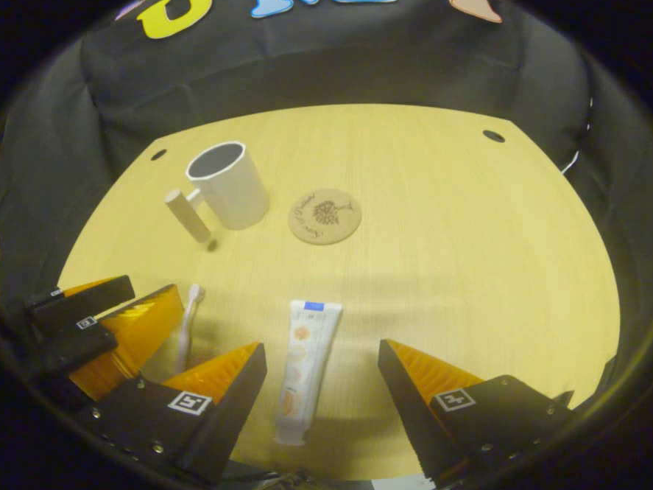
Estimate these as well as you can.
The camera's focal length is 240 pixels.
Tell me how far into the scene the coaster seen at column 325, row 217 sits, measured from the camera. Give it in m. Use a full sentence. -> Measured from the camera, the coaster seen at column 325, row 217 is 0.304 m away.
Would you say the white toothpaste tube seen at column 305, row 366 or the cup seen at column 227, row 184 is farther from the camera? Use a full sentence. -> As for the white toothpaste tube seen at column 305, row 366 and the cup seen at column 227, row 184, the farther away is the cup.
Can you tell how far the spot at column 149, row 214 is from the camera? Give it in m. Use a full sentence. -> The spot at column 149, row 214 sits 0.366 m from the camera.
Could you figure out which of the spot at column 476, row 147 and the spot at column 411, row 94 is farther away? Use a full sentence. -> Between the spot at column 476, row 147 and the spot at column 411, row 94, the object deeper in the scene is the spot at column 411, row 94.
